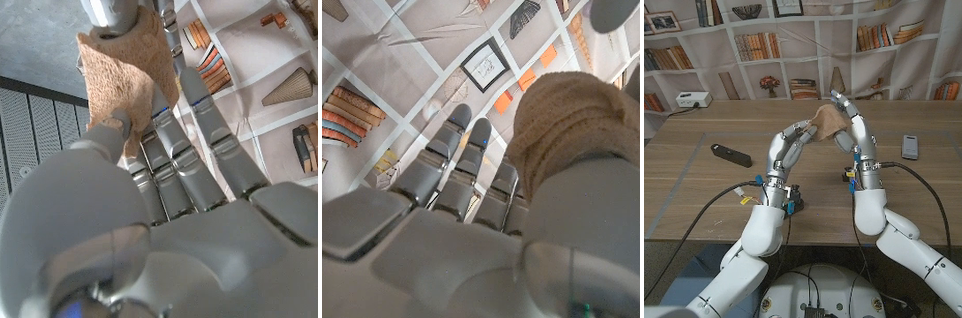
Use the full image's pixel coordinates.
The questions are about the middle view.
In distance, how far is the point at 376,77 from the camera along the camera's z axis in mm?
551

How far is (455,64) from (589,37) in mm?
458

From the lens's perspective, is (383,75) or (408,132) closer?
(383,75)

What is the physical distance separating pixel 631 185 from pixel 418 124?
59.5 cm

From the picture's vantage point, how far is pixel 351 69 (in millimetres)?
534

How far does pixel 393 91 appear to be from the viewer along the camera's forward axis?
572mm

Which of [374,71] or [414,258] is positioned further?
[374,71]

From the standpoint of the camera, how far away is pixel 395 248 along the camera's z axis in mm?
64

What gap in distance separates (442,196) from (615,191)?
0.268 ft

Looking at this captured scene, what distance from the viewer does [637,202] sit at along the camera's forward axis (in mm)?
56

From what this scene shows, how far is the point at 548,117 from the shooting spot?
0.086 meters

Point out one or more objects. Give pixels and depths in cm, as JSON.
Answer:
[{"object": "bunched roll", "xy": [582, 122], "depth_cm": 7.7}]

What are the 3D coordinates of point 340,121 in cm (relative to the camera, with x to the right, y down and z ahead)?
(-32.1, -7.8, 57.2)

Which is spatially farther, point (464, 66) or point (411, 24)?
point (464, 66)

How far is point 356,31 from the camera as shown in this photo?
1.703 ft

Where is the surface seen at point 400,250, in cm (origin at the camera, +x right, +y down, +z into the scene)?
(-2.1, 2.3, 6.3)

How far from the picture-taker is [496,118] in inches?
28.18

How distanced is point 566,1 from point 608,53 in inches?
10.16
